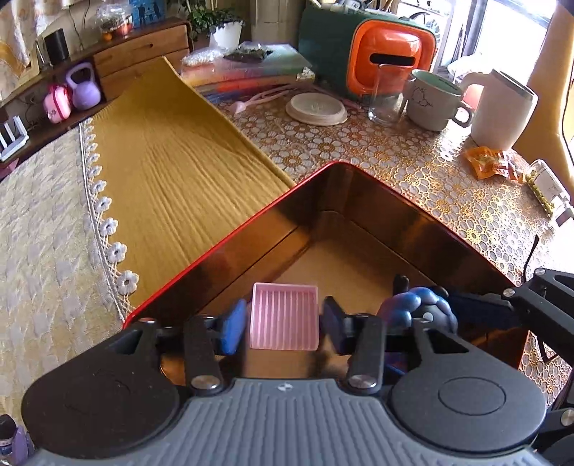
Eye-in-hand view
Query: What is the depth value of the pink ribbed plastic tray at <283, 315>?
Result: 16.6 cm
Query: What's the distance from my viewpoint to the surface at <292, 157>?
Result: 28.1 cm
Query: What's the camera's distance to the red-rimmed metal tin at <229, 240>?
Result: 14.0 cm
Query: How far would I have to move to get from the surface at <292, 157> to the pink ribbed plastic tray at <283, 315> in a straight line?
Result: 17.9 cm
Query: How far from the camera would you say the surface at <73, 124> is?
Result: 103.0 cm
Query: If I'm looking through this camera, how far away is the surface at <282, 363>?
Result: 15.6 cm
